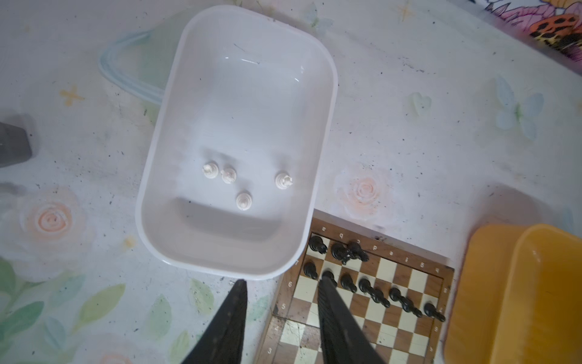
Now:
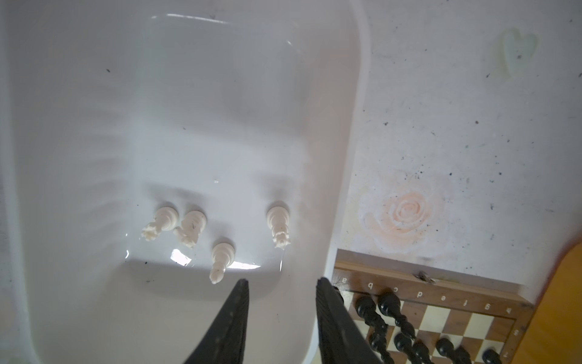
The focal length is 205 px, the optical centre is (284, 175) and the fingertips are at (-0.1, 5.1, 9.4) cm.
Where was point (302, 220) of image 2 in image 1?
[297, 185]
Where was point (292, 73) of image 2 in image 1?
[296, 96]
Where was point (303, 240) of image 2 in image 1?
[296, 199]
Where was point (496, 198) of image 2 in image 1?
[421, 189]
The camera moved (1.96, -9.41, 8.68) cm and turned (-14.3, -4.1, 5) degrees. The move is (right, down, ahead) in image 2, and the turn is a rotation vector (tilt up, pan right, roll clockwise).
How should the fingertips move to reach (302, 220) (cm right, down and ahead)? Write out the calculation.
Match in image 1: (297, 185)
Lens distortion: small
With the camera's turn undone = (297, 185) rotated by (14.3, 4.1, -5) degrees = (311, 131)
Shift in y = 131 - 220 = -89 px
Pixels from centre = 131 - 175 = -44 px
Depth = (focal length * move down - pixels from centre * move ahead) / shift = (205 * (-9.41) - (-44) * 8.68) / (-89) = (-1929.05 - (-381.92)) / (-89) = -1547.13 / (-89) = 17.4 cm
Right of the camera ≈ 1.6 cm
Down from the camera ≈ 3.6 cm
Offset = (right, down, depth) - fingertips = (1.6, 3.6, 17.4) - (-0.1, 5.1, 9.4) = (1.7, -1.5, 8.0) cm
If I closed now, would that point be between the fingertips? no
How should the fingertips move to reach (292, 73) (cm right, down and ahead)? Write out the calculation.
Match in image 1: (296, 96)
Lens distortion: small, but non-square pixels can throw off triangulation
Estimated depth ≈ 15.5 cm
Right of the camera ≈ 0.7 cm
Down from the camera ≈ -7.2 cm
Offset = (right, down, depth) - fingertips = (0.7, -7.2, 15.5) - (-0.1, 5.1, 9.4) = (0.8, -12.3, 6.1) cm
If I closed now, would that point be between the fingertips? no
